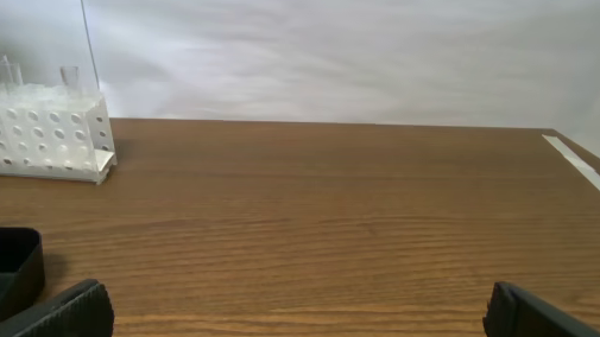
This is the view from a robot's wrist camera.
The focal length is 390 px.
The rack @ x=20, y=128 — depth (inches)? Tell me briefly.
Maybe 16.2in.
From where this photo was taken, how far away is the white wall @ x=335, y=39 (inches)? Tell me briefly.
Depth: 22.8in.
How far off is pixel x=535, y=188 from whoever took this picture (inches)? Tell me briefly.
Around 20.2in.
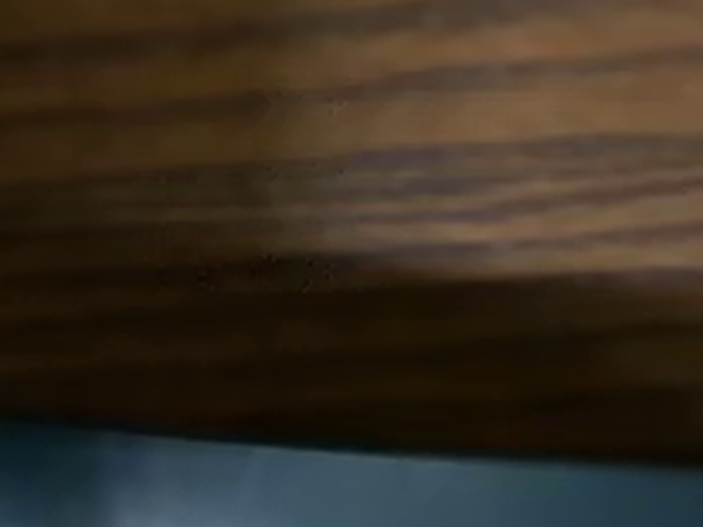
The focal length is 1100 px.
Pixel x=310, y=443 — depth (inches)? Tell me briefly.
Maybe 7.2in.
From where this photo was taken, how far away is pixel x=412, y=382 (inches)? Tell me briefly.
Depth: 7.3in.
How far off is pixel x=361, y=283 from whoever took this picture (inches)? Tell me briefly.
Around 7.2in.
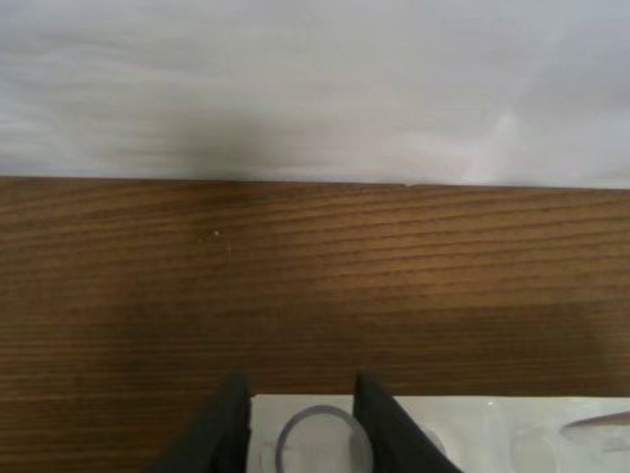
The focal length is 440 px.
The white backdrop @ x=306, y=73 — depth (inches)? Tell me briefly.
Maybe 7.9in.
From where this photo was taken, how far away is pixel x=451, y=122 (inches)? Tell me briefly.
Depth: 9.0in.
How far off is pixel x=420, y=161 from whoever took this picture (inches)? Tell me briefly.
Around 10.0in.
